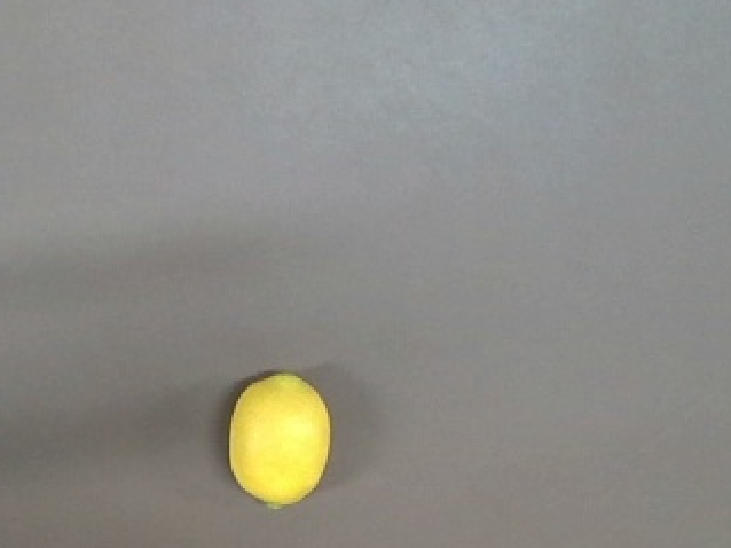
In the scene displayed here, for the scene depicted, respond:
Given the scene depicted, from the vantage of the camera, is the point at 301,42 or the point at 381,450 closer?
the point at 301,42

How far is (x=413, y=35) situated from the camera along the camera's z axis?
55.5 centimetres

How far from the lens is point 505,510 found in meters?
0.608

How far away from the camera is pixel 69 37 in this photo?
537mm

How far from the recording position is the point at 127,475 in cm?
58.2

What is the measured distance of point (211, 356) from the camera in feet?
1.887

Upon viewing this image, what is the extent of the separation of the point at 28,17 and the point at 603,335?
1.359 feet

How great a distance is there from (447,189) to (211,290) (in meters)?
0.163

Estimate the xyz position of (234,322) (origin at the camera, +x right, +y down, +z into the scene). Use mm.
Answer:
(-86, 32, 573)

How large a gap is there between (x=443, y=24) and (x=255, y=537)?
1.167 ft

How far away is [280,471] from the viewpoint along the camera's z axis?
1.746 feet

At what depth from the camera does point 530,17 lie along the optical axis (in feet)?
1.836

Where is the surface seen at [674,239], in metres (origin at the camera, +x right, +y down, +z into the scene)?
(0.194, -0.021, 0.588)

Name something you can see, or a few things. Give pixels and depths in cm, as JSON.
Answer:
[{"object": "lemon", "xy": [280, 441], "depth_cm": 53.0}]

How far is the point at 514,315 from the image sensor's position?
58.7cm

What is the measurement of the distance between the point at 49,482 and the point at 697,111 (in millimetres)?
482
